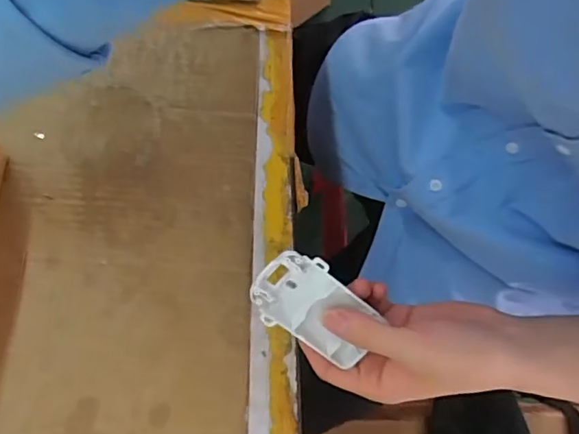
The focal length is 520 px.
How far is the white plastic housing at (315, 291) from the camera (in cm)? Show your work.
Endpoints: (251, 286), (366, 353)
True size ≈ 8.6 cm
Size in the image = √((366 - 251)² + (353 - 286)²) = 133 px
Depth = focal length · true size / size in the image = 520 · 8.6 / 133 = 33.6 cm
